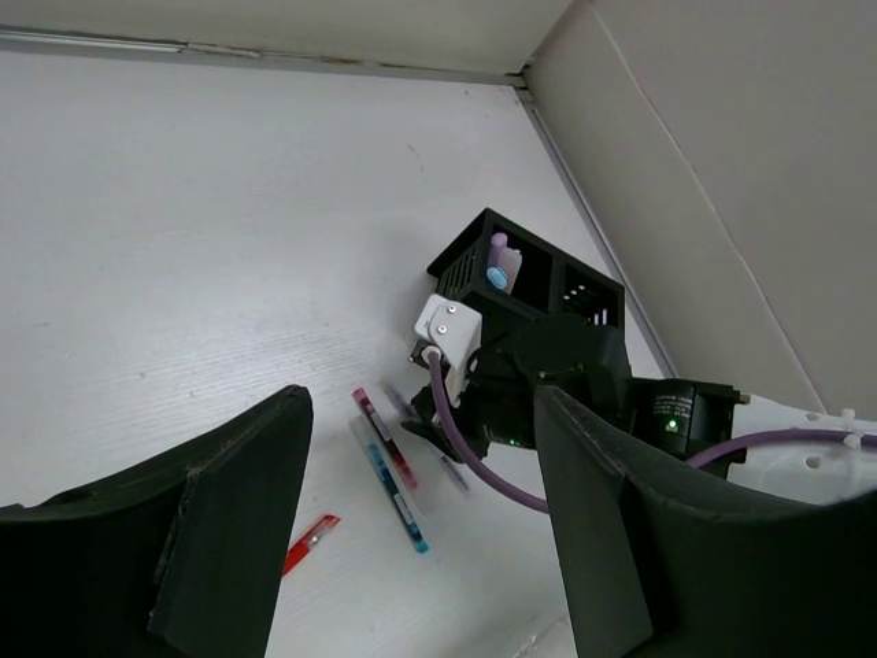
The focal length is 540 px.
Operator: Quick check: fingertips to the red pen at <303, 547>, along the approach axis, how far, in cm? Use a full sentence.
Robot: Moving straight along its axis, the tool tip reaches the level of the red pen at <303, 547> after 6.2 centimetres.
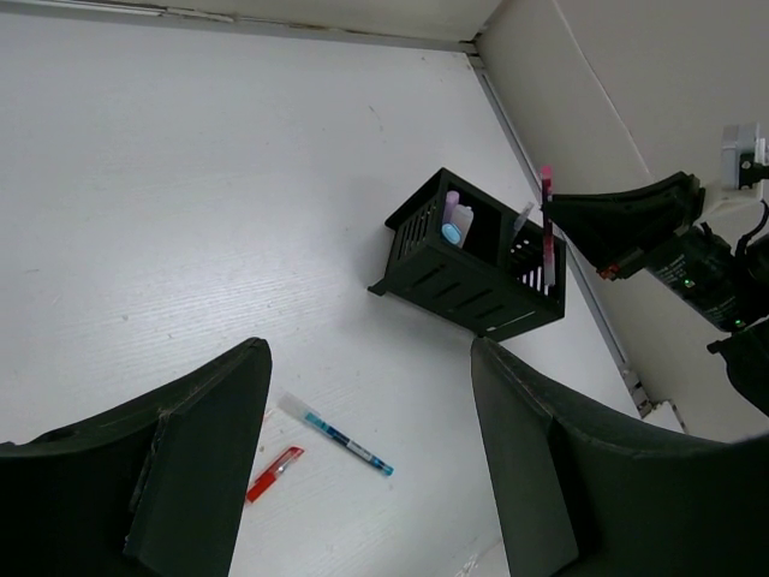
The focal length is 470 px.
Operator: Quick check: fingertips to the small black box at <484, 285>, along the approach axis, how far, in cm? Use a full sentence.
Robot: Moving straight along its axis, the tool tip reaches the level of the small black box at <484, 285> after 23.8 centimetres.
